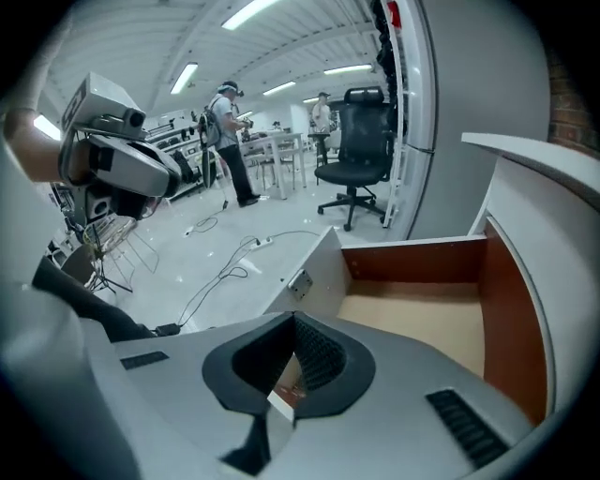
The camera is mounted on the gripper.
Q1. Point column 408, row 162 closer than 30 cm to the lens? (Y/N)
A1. N

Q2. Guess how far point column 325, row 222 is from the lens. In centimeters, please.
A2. Seen from the camera, point column 325, row 222 lies at a depth of 129.3 cm.

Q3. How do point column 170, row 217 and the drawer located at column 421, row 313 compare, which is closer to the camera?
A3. Out of point column 170, row 217 and the drawer located at column 421, row 313, closest to the camera is the drawer located at column 421, row 313.

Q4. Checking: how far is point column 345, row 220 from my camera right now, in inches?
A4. Seen from the camera, point column 345, row 220 lies at a depth of 50.0 in.

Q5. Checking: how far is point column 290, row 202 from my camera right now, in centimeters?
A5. Relative to the camera, point column 290, row 202 sits at a depth of 174.5 cm.

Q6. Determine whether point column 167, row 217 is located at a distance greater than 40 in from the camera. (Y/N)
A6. Y

